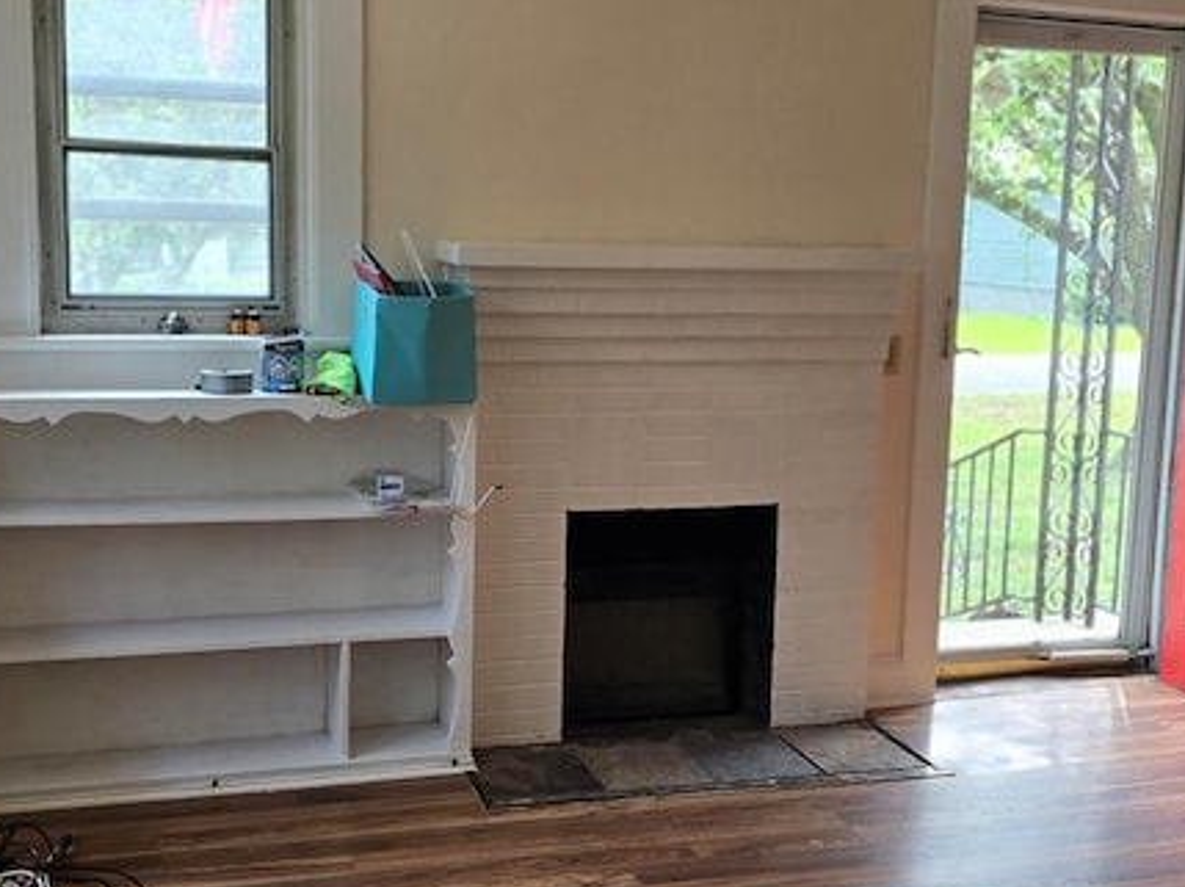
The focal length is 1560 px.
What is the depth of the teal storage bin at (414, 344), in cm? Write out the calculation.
Edge pixels: (411, 285), (411, 408)
Real size ≈ 30.0 cm
Size in the image = 408 − 285 = 123 px
Distance from the camera = focal length × real size ÷ size in the image = 1560 × 30.0 ÷ 123 = 380.5 cm
